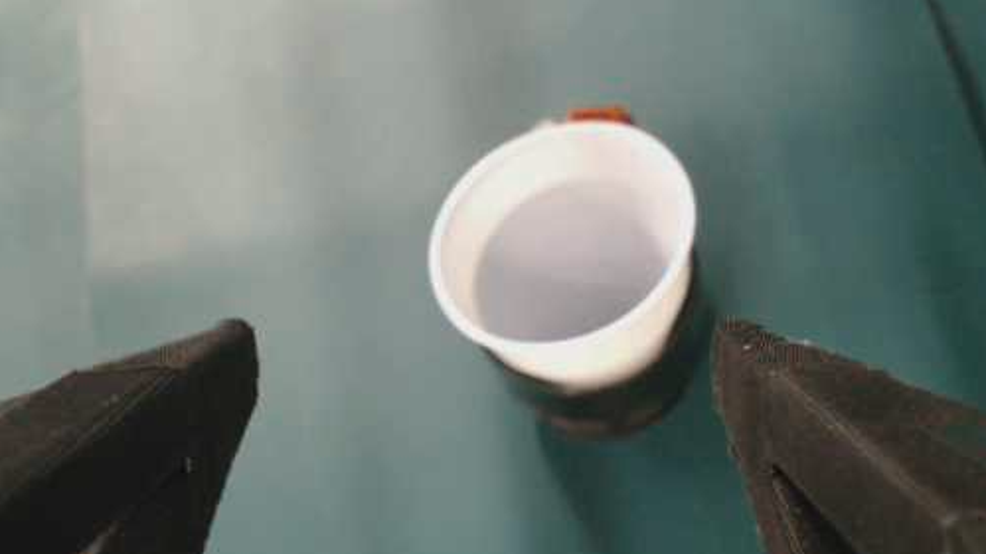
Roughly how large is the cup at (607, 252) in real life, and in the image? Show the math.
Actual size: about 7.4 cm
Endpoints: (495, 358), (686, 178)
Size in pixels = sqrt((686 - 495)^2 + (358 - 178)^2) = 262 px
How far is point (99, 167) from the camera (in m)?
0.51
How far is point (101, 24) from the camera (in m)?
0.53
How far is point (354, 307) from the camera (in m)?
0.47
